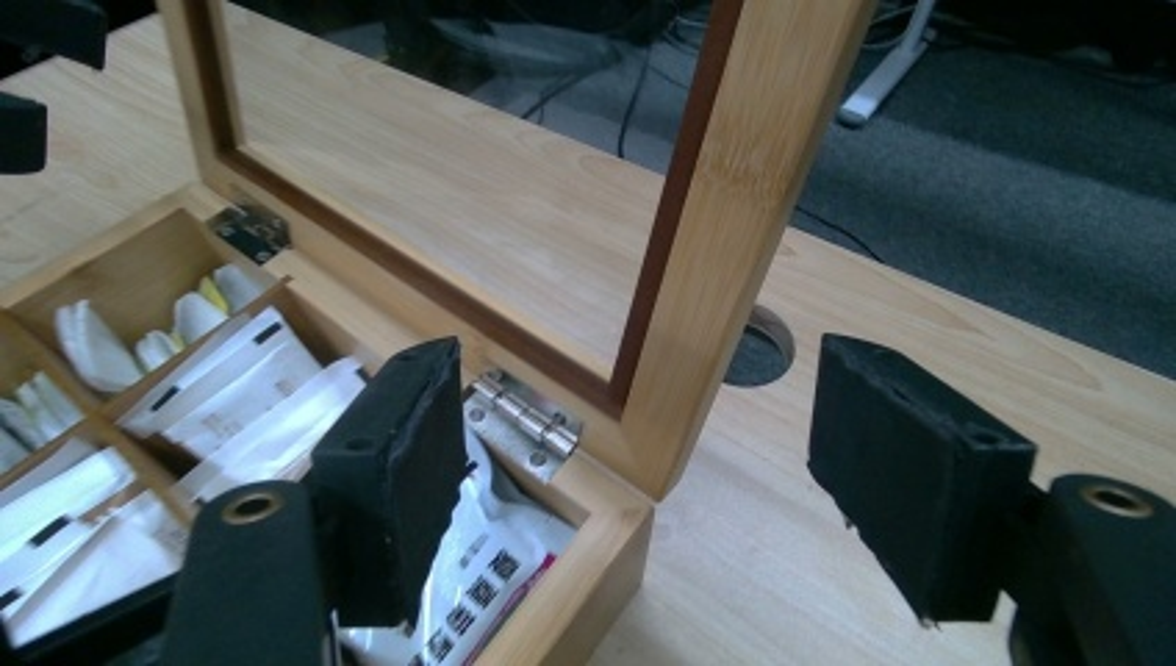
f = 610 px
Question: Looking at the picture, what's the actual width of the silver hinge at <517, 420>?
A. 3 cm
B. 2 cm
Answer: B. 2 cm

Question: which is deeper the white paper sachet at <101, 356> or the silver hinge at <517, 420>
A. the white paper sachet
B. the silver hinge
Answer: A. the white paper sachet

